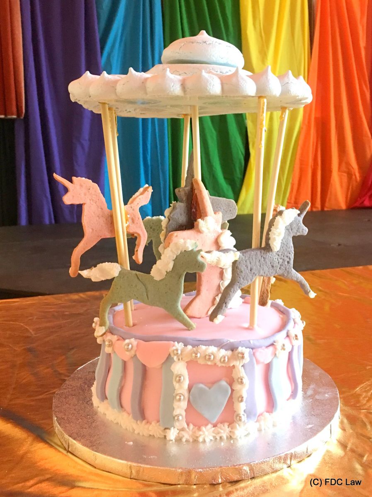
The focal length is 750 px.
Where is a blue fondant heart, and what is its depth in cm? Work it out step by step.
Pixel: (210, 399)
Edges: (194, 407), (230, 388)
Size in the image = √((230 − 194)² + (407 − 388)²) = 41 px
True size ≈ 4.0 cm
Depth = focal length × true size / size in the image = 750 × 4.0 / 41 = 73.2 cm
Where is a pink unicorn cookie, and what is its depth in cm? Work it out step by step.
Pixel: (206, 243)
Edges: (199, 179), (204, 317)
Size in the image = √((204 − 199)² + (317 − 179)²) = 138 px
True size ≈ 14.2 cm
Depth = focal length × true size / size in the image = 750 × 14.2 / 138 = 77.2 cm
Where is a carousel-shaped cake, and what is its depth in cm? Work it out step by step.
Pixel: (212, 323)
Edges: (183, 40), (201, 440)
Size in the image = √((201 − 183)² + (440 − 40)²) = 400 px
True size ≈ 40.3 cm
Depth = focal length × true size / size in the image = 750 × 40.3 / 400 = 75.6 cm
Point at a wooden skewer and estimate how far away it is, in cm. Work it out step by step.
Pixel: (257, 201)
Edges: (251, 327), (261, 96)
Size in the image = √((261 − 251)² + (327 − 96)²) = 231 px
True size ≈ 23.0 cm
Depth = focal length × true size / size in the image = 750 × 23.0 / 231 = 74.7 cm
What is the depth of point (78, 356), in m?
0.999
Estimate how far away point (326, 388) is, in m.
0.847
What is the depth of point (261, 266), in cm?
75.2
